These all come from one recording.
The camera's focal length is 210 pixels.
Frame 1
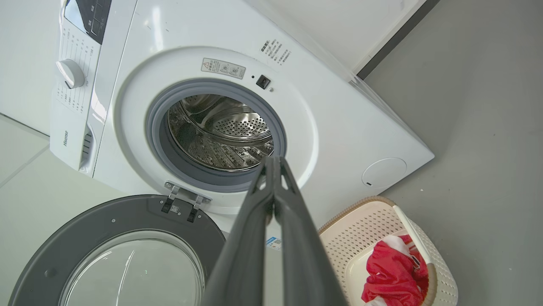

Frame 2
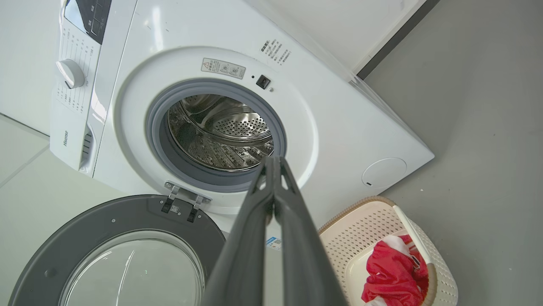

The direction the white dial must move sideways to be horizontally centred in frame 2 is right.
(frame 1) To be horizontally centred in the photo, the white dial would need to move right.
